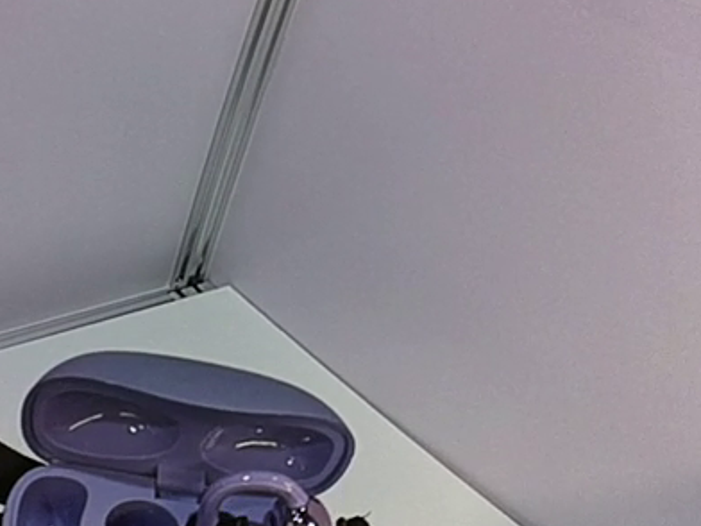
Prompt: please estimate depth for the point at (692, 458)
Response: I'd say 49.5 centimetres.

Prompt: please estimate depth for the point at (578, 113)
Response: I'd say 50.7 centimetres.

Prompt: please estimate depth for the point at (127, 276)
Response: I'd say 73.7 centimetres.

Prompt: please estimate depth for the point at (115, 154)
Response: I'd say 61.2 centimetres.

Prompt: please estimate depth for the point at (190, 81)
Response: I'd say 64.2 centimetres.

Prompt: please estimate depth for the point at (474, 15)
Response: I'd say 54.1 centimetres.

